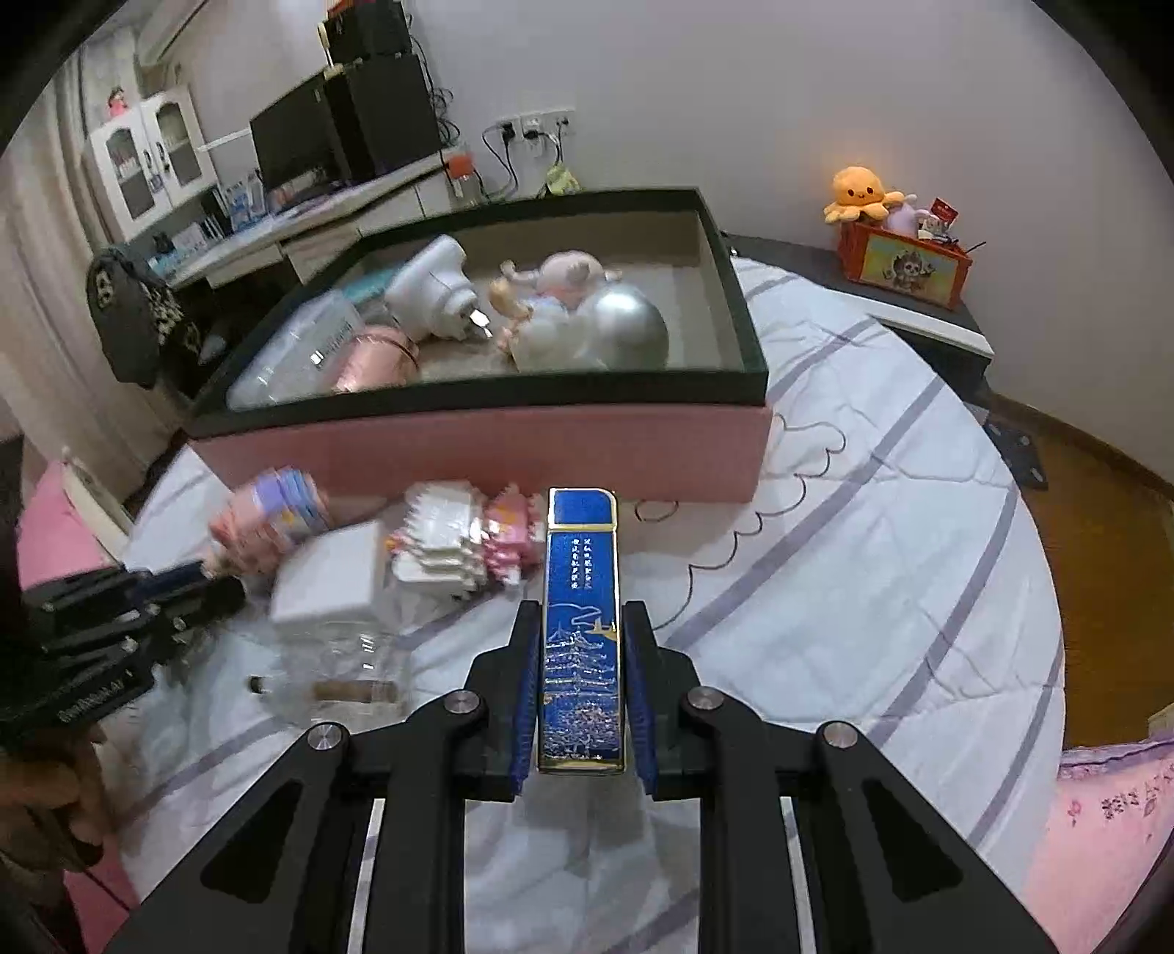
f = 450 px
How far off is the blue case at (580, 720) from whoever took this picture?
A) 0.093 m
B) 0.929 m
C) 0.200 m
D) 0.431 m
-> A
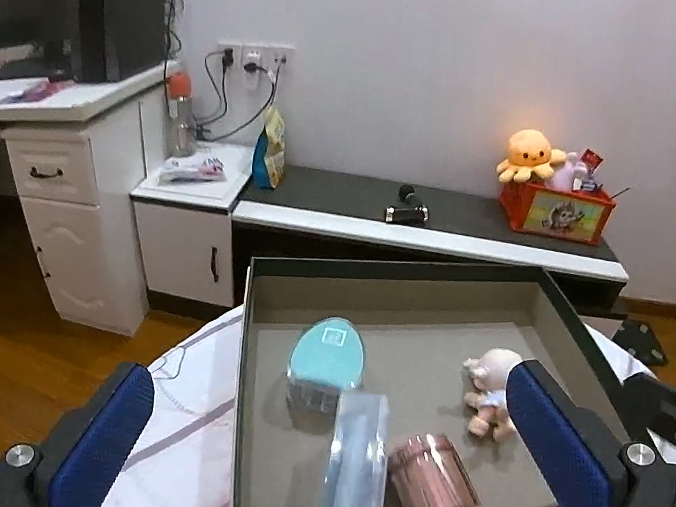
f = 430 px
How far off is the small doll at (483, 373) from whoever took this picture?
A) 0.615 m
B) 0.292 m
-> B
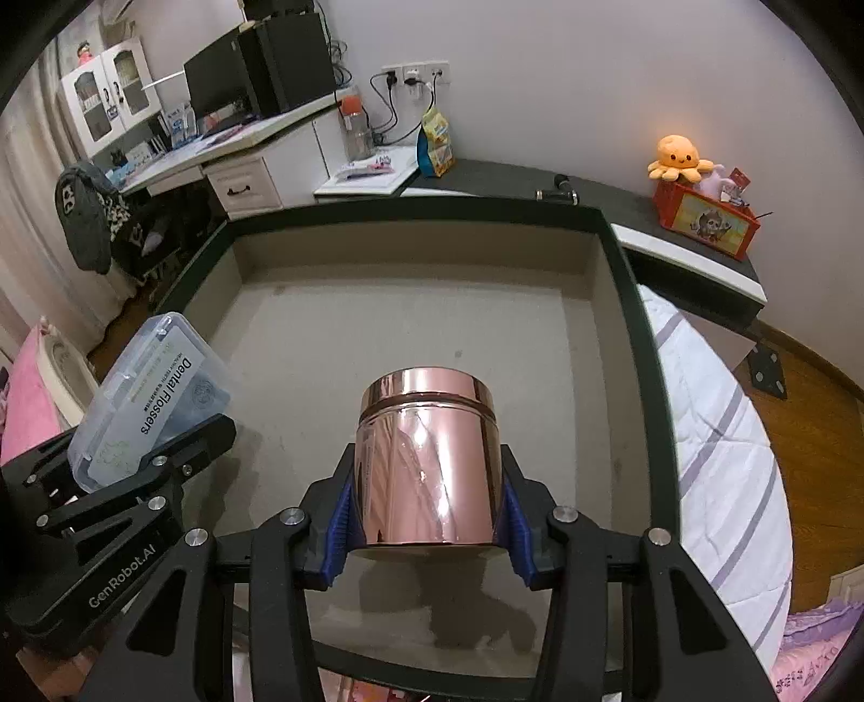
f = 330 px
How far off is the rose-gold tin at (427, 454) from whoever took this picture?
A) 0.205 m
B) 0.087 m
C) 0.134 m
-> B
